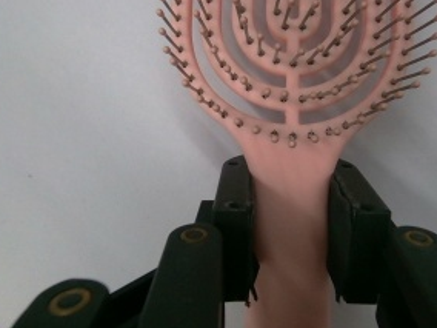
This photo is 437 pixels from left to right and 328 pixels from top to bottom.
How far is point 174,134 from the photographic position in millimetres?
127

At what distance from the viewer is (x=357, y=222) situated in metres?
0.066

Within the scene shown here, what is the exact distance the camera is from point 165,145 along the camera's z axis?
12.7 centimetres

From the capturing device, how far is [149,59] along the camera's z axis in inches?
5.02

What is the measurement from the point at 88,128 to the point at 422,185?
125 mm

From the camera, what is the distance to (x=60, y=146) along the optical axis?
0.134 meters

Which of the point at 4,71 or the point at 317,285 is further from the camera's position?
the point at 4,71

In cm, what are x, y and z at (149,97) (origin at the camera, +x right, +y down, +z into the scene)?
(-2.5, -2.5, 12.8)

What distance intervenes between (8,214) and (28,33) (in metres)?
0.071

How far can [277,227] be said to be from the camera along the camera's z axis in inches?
3.21

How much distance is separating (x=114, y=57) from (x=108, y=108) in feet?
0.063

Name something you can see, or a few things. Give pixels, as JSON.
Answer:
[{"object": "pink hairbrush", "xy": [290, 65]}]

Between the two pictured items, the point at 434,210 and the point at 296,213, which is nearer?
the point at 296,213

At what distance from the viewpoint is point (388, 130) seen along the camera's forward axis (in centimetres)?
11.4

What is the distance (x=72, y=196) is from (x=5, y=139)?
1.38 inches

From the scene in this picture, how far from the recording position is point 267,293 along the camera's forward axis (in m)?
0.084

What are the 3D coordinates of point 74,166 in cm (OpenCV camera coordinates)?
(-5.4, 0.1, 13.4)

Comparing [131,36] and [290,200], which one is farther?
[131,36]
